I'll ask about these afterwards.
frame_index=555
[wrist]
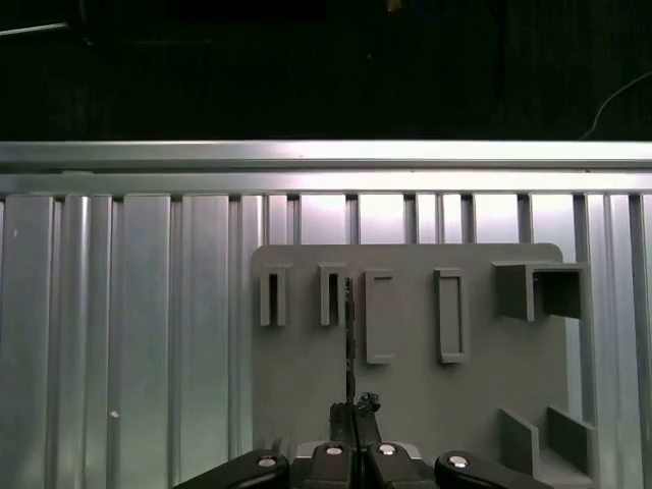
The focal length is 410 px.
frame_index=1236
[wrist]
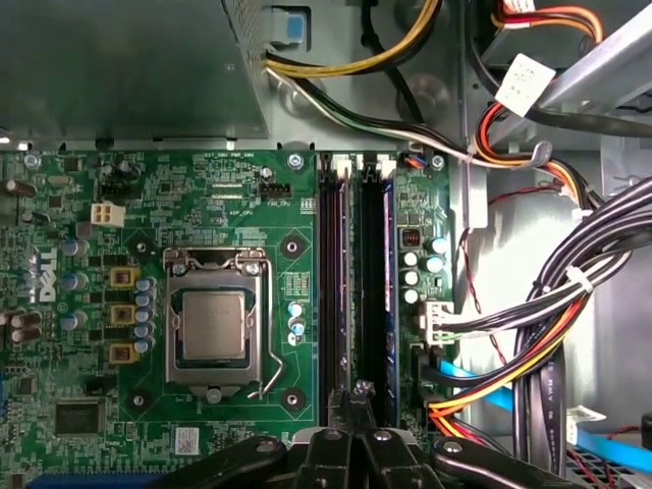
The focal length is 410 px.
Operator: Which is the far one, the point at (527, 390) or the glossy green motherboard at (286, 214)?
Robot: The glossy green motherboard at (286, 214)
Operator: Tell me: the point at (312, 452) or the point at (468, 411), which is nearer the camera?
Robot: The point at (312, 452)
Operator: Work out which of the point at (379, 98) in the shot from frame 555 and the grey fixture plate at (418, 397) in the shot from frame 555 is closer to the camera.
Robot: The grey fixture plate at (418, 397) in the shot from frame 555
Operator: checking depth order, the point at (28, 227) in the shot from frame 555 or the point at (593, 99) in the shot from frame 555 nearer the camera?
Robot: The point at (28, 227) in the shot from frame 555
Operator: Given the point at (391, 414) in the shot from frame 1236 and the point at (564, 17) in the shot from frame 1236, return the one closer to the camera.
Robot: The point at (564, 17) in the shot from frame 1236
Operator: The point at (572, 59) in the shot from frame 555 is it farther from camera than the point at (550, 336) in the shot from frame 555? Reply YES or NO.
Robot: YES
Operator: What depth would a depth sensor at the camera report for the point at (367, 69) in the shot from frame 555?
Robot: 108.8 centimetres
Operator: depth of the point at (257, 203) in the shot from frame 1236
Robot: 20.3 centimetres
